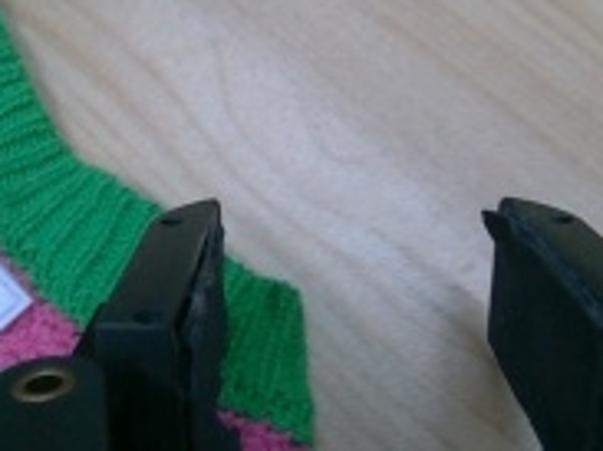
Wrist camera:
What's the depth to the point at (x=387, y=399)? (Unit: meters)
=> It's roughly 0.113 m from the lens.
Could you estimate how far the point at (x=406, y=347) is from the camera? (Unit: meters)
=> Estimated at 0.117 m.
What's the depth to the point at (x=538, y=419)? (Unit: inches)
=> Maybe 3.2 in.
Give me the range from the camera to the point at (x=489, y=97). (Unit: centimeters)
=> 13.5 cm from the camera.
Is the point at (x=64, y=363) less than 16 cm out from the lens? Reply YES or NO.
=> YES
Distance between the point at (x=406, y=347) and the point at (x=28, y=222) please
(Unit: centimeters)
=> My estimate is 6.6 cm.
